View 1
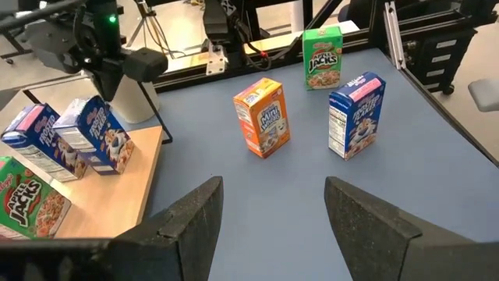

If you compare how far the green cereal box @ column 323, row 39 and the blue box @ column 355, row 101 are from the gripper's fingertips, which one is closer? The blue box.
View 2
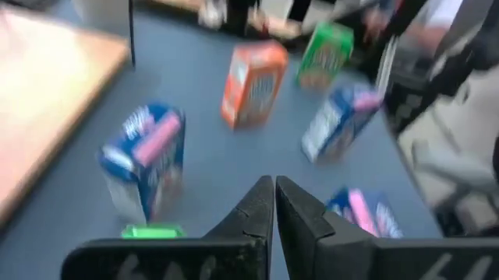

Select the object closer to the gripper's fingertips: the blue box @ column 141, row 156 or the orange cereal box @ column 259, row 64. The blue box.
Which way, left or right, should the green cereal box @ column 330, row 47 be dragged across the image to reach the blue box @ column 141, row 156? Left.
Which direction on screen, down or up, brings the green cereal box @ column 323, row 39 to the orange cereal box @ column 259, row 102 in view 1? Down.
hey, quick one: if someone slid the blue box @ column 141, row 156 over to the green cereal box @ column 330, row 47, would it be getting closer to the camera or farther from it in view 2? Farther.
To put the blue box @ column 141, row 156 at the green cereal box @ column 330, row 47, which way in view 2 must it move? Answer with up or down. Up.
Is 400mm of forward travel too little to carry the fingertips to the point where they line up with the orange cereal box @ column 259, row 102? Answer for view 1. No.
